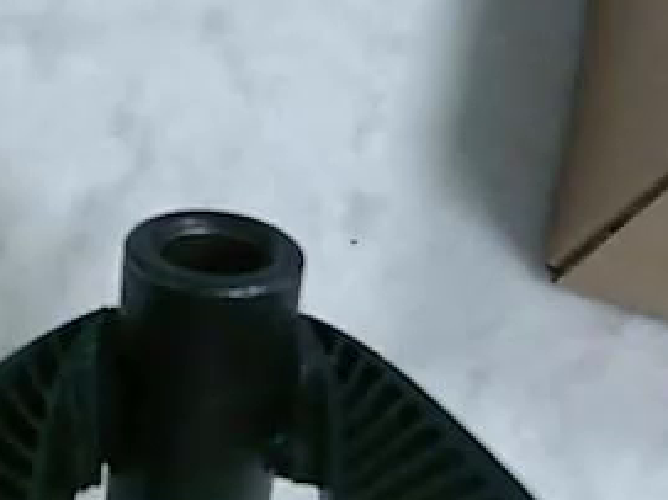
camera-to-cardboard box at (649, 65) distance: 0.189 m
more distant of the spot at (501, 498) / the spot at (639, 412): the spot at (639, 412)
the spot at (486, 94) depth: 0.215 m
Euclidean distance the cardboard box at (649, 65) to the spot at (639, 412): 0.058 m
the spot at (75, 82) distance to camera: 0.199 m
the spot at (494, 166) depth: 0.209 m
